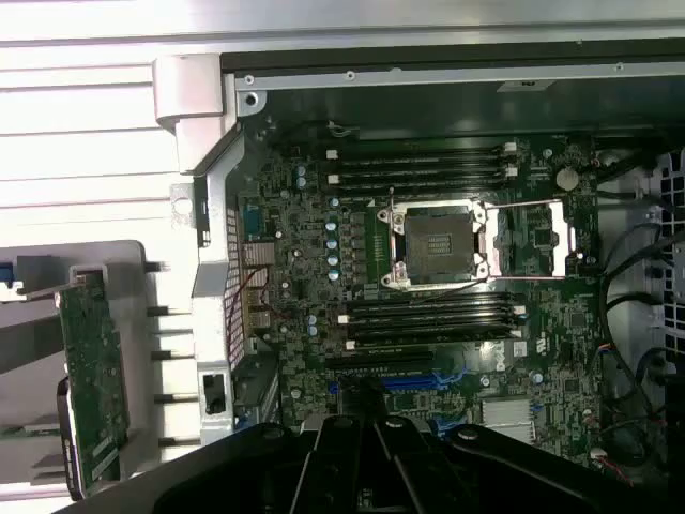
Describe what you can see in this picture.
An open computer case lies on a pale ribbed surface, showing a green circuit board with a square socket, rows of dark slots and black cables. To the left, a smaller green board rests in a grey holder. Dark gripper parts reach in from the bottom edge.

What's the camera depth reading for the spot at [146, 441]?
Roughly 371 mm from the viewpoint.

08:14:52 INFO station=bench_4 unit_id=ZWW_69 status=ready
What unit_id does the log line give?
ZWW_69

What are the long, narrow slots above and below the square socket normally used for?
They normally hold a computer's memory modules.

